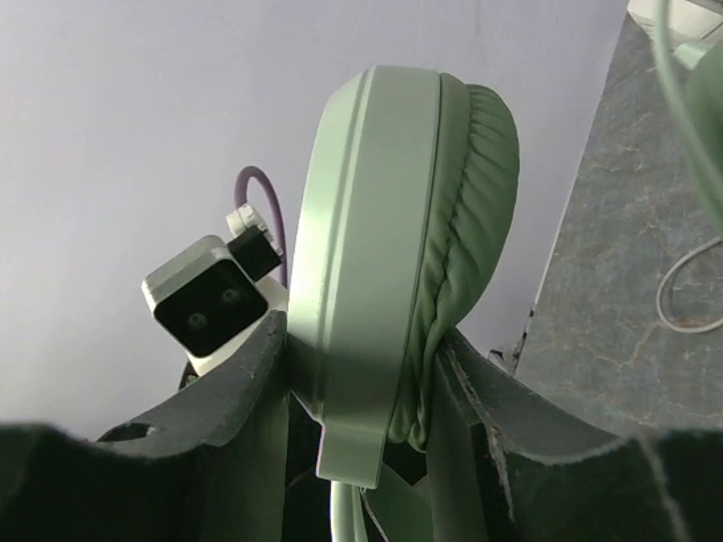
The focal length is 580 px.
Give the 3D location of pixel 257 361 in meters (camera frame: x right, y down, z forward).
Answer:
(-0.019, 0.017, 0.107)

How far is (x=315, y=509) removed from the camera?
0.826 ft

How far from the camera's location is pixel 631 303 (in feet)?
1.666

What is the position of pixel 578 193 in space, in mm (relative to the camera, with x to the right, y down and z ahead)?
(246, -88, 646)

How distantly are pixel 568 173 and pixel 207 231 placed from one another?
47.0 cm

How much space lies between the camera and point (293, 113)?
69.9cm

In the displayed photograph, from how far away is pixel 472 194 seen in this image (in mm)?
117

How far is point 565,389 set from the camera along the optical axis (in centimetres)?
58.7

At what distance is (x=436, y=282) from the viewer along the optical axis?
113 mm

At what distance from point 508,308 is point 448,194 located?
0.696m

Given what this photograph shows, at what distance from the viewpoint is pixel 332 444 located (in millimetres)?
130

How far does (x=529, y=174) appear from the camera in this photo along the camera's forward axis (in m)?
0.742

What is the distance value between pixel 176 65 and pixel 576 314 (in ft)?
1.755

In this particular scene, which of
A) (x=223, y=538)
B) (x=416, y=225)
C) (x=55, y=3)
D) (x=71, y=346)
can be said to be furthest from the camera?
(x=71, y=346)

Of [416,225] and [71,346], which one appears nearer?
[416,225]

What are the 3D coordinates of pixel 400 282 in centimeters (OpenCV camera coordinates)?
(0.8, 0.2, 11.2)

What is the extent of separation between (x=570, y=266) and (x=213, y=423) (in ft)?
1.984

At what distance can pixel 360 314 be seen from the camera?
11.3cm

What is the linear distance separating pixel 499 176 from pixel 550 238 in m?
0.682

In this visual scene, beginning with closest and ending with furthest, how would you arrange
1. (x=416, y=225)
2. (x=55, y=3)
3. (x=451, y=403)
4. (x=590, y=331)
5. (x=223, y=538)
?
(x=223, y=538), (x=451, y=403), (x=416, y=225), (x=590, y=331), (x=55, y=3)

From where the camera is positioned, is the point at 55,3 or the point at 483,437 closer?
the point at 483,437

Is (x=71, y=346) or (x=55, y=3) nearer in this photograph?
(x=55, y=3)

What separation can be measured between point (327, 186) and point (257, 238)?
0.475 feet
